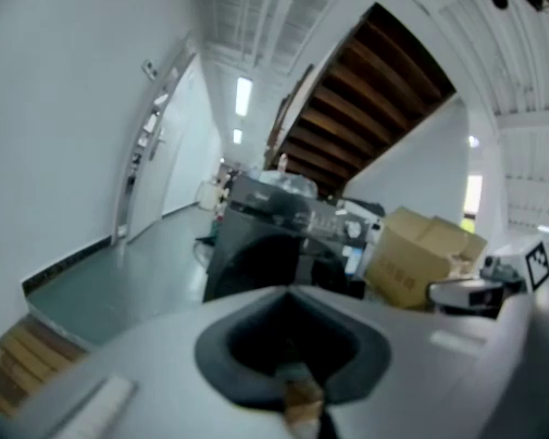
Input: Tell me how far into the scene pixel [313, 172] sits, measured from the camera. Tell me briefly.
Output: Around 7.7 ft.
Input: I'd like the distance from the camera to pixel [328, 179]. Tell me briefly.
Output: It's 8.0 ft away.
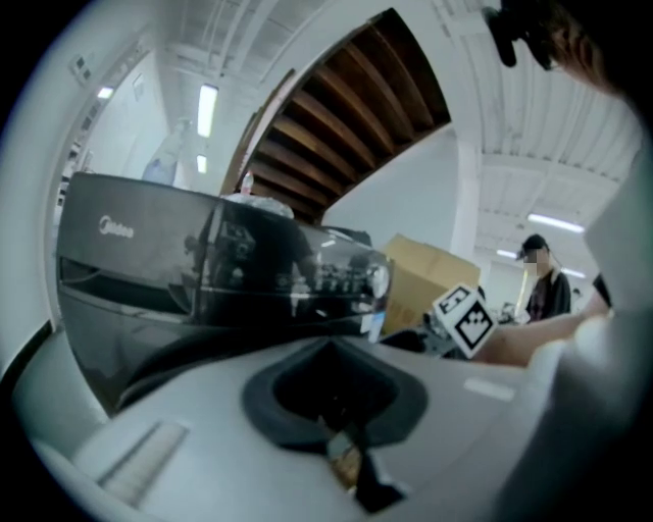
Input: Tell me how far into the scene pixel [315, 185] sits, measured from the camera. Tell me briefly.
Output: Around 5.9 ft.
Input: I'd like the distance from the camera to pixel [251, 245]. Tell me briefly.
Output: It's 0.5 ft away.
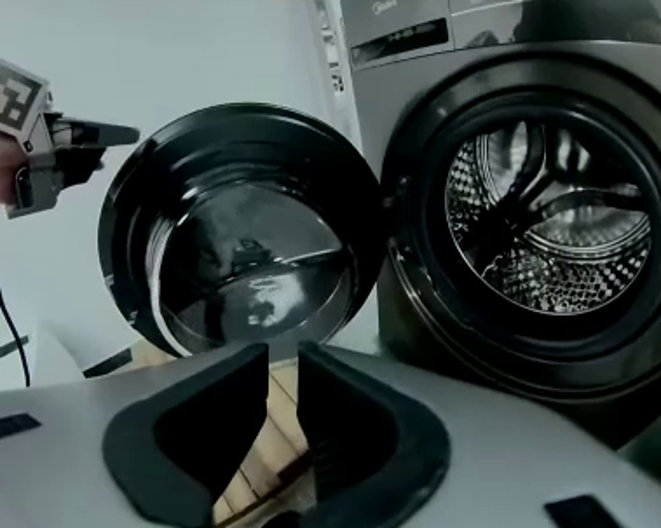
Input: Tell me how far into the scene pixel [252, 72] sits, measured from the camera. Tell me briefly.
Output: Around 3.6 ft.
Input: I'd like the distance from the camera to pixel [272, 75]. Tell me briefly.
Output: It's 3.9 ft away.
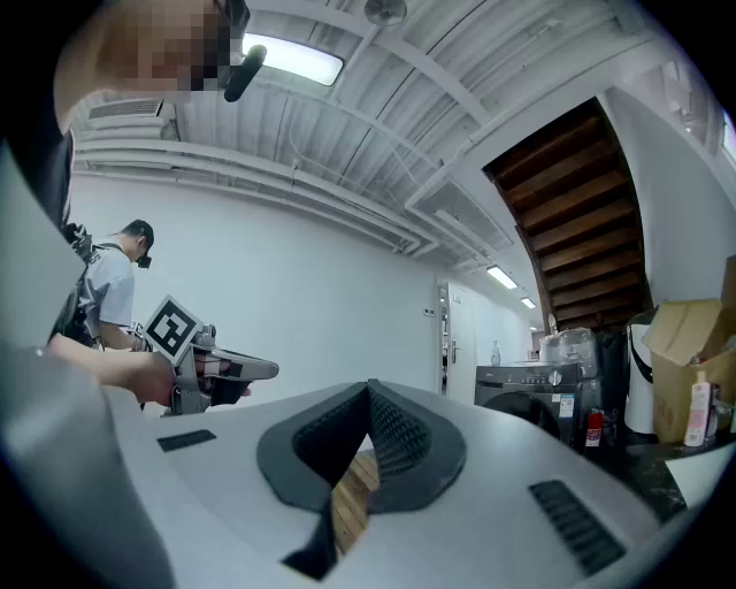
Input: Tell me how far into the scene pixel [511, 206] sits, measured from the camera. Tell me briefly.
Output: Around 4.1 ft.
Input: I'd like the distance from the camera to pixel [389, 289]. Tell me briefly.
Output: It's 6.7 ft away.
